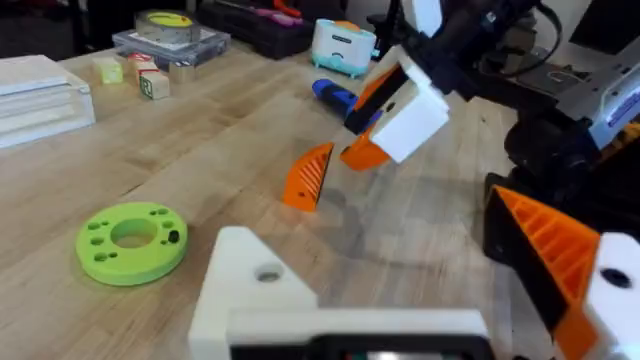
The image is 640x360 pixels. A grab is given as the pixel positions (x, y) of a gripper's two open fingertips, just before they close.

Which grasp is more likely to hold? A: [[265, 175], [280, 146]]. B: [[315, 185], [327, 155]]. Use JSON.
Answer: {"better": "B", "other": "misses"}

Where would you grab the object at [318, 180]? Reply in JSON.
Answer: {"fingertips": [[284, 159], [335, 177]]}

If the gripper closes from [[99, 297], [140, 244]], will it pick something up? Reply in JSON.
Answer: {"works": true}

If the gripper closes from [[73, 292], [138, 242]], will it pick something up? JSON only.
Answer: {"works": true}

